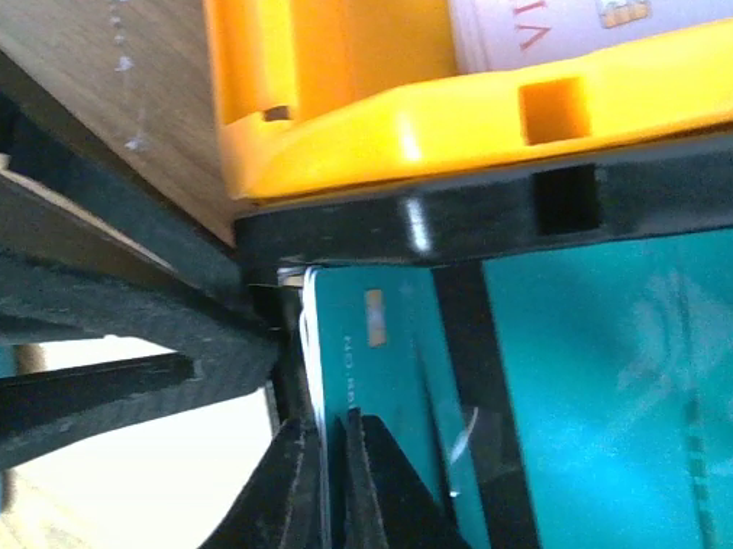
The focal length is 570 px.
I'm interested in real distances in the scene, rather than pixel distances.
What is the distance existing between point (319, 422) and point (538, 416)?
0.071 meters

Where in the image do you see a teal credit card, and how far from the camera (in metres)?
[387, 367], 0.118 metres

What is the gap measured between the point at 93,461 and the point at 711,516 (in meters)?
0.162

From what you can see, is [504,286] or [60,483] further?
[60,483]

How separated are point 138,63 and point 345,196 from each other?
0.103 meters

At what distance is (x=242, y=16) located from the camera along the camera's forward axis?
0.331 feet

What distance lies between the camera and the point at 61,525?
170 mm

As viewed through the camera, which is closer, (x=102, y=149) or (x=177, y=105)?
(x=102, y=149)

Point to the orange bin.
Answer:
(300, 48)

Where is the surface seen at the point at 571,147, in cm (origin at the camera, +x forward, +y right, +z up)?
(6.1, 2.2, 1.4)

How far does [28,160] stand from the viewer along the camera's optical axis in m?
0.099

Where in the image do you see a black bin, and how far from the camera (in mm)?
(474,215), 62 mm

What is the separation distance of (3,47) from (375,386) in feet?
0.460

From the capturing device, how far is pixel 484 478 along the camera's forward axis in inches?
5.73

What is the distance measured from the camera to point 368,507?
0.068 m

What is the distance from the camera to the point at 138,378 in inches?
4.09

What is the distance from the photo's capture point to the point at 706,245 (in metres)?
0.125

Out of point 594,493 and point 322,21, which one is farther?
point 594,493

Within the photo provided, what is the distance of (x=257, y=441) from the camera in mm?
157

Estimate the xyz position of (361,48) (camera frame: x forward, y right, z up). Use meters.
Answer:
(0.119, -0.001, 0.048)
